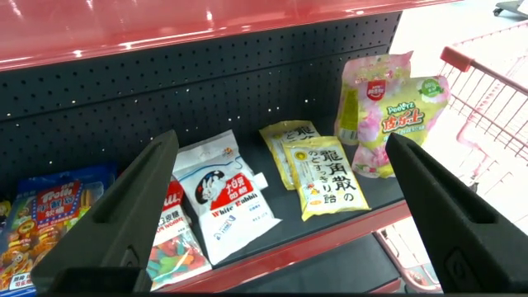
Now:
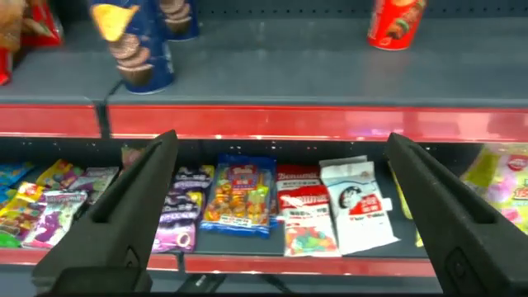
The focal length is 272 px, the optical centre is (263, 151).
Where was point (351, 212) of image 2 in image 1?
[213, 205]
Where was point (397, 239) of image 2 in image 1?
[278, 220]
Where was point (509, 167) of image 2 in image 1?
[370, 98]
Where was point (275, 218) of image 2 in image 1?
hidden
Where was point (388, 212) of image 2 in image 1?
[262, 190]
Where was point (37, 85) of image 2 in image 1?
out of view
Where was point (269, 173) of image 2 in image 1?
[102, 186]
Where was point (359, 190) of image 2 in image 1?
[221, 174]
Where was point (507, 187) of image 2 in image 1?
[375, 121]
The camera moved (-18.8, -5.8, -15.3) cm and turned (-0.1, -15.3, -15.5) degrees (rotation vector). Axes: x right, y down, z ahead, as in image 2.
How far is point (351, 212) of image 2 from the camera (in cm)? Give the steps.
Match in image 1: (213, 205)
Lens distortion: small
Corrected for the turn = (213, 205) rotated by (0.1, 15.3, 15.5) degrees = (273, 198)
Shift in x = 273 − 351 = -78 px
Pixels from centre = 273 − 263 = 10 px
Depth = (focal length × move right − pixels from centre × move ahead) / shift = (272 × (-18.8) − 10 × (-15.3)) / (-78) = (-5113.6 − (-153)) / (-78) = -4960.6 / (-78) = 63.6 cm
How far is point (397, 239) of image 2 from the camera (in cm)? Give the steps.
Match in image 1: (278, 220)
Lens distortion: small
Corrected for the turn = (278, 220) rotated by (0.1, 15.3, 15.5) degrees = (332, 234)
Shift in x = 332 − 397 = -65 px
Pixels from centre = 332 − 263 = 69 px
Depth = (focal length × move right − pixels from centre × move ahead) / shift = (272 × (-18.8) − 69 × (-15.3)) / (-65) = (-5113.6 − (-1055.7)) / (-65) = -4057.9 / (-65) = 62.4 cm
